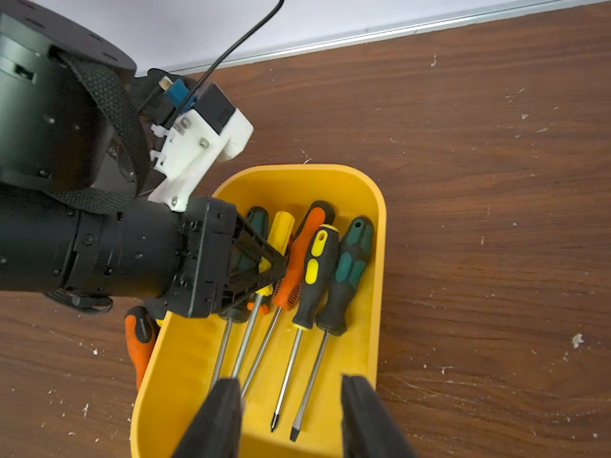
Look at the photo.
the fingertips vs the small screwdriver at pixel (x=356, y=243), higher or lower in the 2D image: lower
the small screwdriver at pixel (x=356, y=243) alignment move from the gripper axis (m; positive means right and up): 0.069, -0.074
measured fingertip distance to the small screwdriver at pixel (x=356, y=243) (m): 0.216
